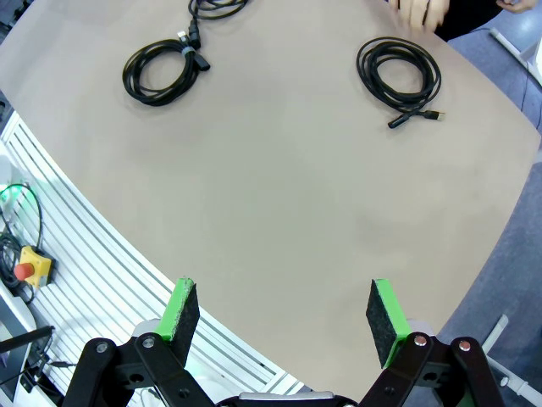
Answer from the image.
From where this photo was taken, how far away is the point at (x=240, y=124)? Tell me briefly.
Answer: It's about 44.0 cm away.
Range to the point at (x=325, y=128)? Tell me briefly.
Answer: Estimated at 43.1 cm.
How much is the distance from the point at (x=354, y=344) to the point at (x=240, y=124)? Tell me briefly.
Answer: My estimate is 36.3 cm.
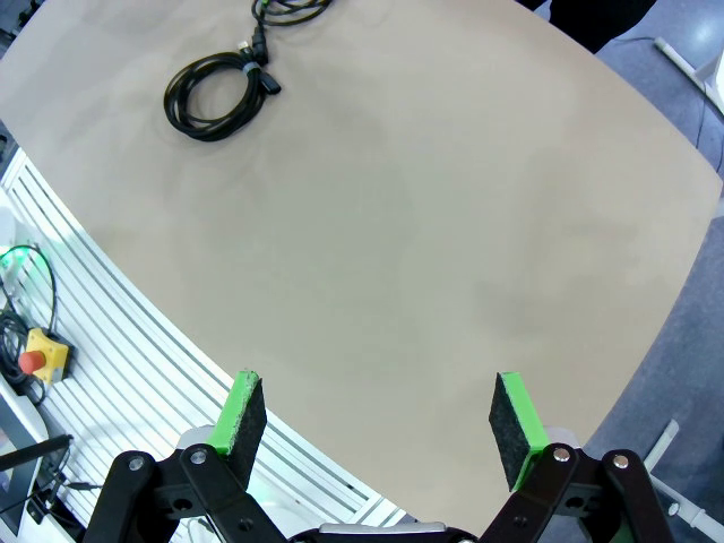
From where this photo was taken, how far away is the point at (x=329, y=266)? Tell me briefly.
Answer: It's about 43.3 cm away.
Range to the point at (x=347, y=29)? Tell me briefly.
Answer: Estimated at 45.0 cm.
How much is the distance from the point at (x=329, y=266) to the point at (x=413, y=291)? Tell me briefly.
Answer: My estimate is 9.1 cm.
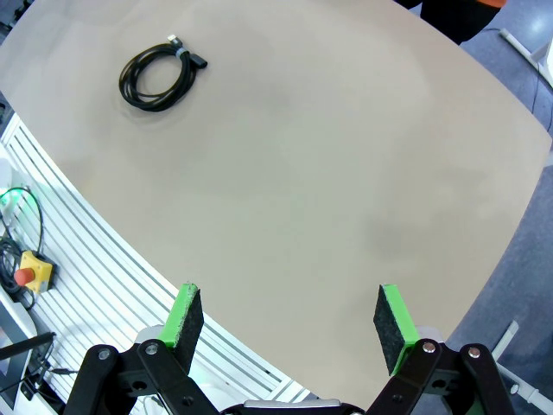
From where this photo was taken, how far away is the point at (x=482, y=118)? Tell me briefly.
Answer: It's about 41.5 cm away.
Range to the point at (x=444, y=328)? Tell me briefly.
Answer: Estimated at 40.0 cm.
How much is the distance from the point at (x=444, y=328) to the point at (x=262, y=384)? Tell me briefly.
Answer: My estimate is 36.0 cm.
